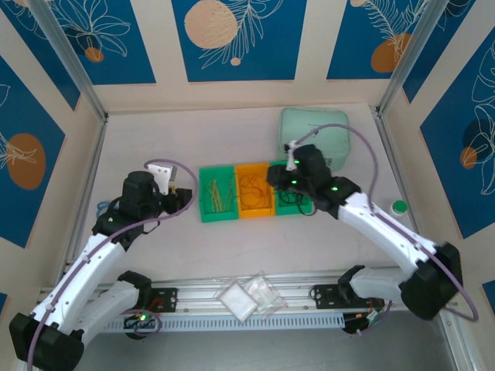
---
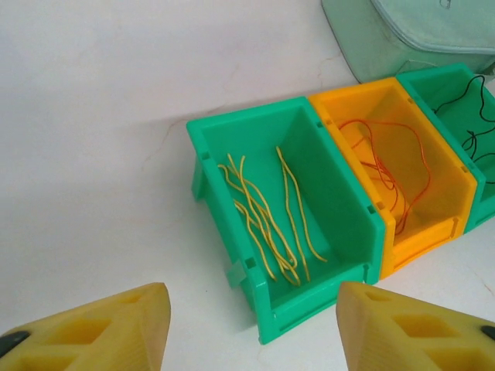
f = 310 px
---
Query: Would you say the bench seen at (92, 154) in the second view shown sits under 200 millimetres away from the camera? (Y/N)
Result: N
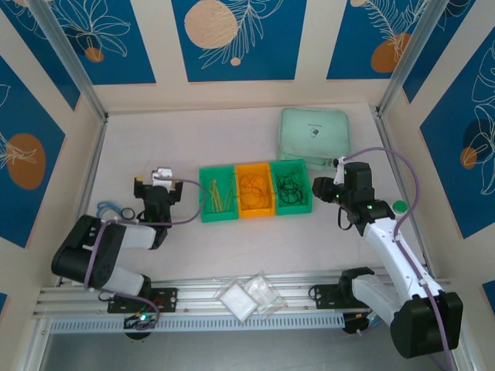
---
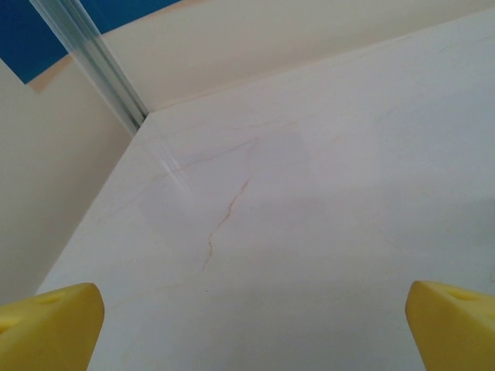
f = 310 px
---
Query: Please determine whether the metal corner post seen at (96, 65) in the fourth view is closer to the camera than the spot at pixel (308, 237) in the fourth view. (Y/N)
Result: N
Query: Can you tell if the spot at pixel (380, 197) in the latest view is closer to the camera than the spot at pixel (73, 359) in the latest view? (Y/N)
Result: N
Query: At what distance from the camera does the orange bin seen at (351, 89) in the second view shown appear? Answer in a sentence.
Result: Its depth is about 305 millimetres.
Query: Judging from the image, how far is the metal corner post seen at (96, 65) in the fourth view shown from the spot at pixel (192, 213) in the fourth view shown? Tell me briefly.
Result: About 346 millimetres apart.
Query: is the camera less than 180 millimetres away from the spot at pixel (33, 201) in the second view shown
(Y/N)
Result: N
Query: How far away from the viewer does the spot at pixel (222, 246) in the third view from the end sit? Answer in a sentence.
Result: I'd say 287 millimetres.
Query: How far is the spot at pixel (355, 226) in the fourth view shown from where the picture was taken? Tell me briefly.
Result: Somewhere near 213 millimetres.
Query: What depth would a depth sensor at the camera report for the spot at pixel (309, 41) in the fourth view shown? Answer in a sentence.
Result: The camera is 432 millimetres from the spot at pixel (309, 41) in the fourth view shown.
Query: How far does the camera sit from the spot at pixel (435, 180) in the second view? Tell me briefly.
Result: Roughly 297 millimetres.
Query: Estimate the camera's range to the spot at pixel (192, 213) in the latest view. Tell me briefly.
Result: Somewhere near 287 millimetres.
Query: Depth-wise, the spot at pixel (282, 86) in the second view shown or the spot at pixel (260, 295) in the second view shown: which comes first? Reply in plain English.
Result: The spot at pixel (260, 295) in the second view shown, it seems.
